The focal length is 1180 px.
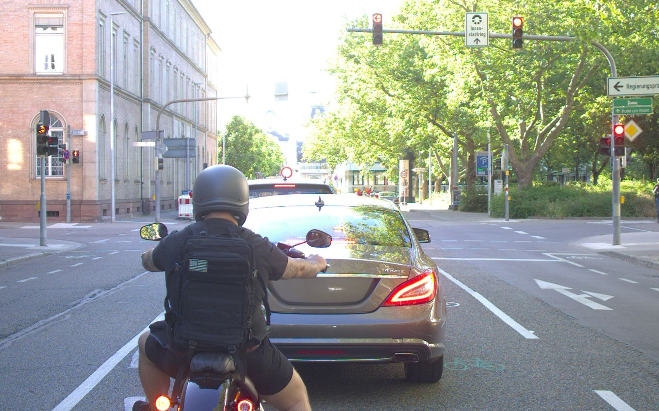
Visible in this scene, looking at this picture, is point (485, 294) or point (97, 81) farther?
point (97, 81)

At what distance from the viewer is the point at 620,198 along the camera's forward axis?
2046 inches

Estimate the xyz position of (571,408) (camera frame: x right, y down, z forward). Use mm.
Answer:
(1671, 1393, 8129)

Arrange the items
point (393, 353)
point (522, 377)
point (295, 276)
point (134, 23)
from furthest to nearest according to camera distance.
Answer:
1. point (134, 23)
2. point (522, 377)
3. point (393, 353)
4. point (295, 276)

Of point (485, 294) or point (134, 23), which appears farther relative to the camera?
point (134, 23)

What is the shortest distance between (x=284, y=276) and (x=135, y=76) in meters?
52.4

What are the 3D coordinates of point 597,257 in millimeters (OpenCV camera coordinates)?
(6028, 1158, 26474)

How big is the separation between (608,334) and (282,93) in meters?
40.4

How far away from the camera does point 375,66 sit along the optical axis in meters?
76.5

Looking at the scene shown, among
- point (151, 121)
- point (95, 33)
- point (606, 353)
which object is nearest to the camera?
point (606, 353)

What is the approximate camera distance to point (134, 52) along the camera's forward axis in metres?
55.1

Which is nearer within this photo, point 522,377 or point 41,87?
point 522,377

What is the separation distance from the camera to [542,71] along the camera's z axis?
1971 inches

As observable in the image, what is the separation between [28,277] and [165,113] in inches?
1699

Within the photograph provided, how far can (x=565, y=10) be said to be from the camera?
160ft

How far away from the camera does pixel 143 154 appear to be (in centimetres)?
5763

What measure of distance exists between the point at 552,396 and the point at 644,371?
1617 millimetres

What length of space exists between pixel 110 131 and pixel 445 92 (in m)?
28.0

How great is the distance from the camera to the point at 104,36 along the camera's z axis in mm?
48204

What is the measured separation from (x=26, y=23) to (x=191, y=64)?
1057 inches

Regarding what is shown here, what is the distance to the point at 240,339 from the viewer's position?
4.94 metres

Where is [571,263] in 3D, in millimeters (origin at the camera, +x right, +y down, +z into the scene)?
(4944, 1176, 24025)

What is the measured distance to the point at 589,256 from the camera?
2633 cm
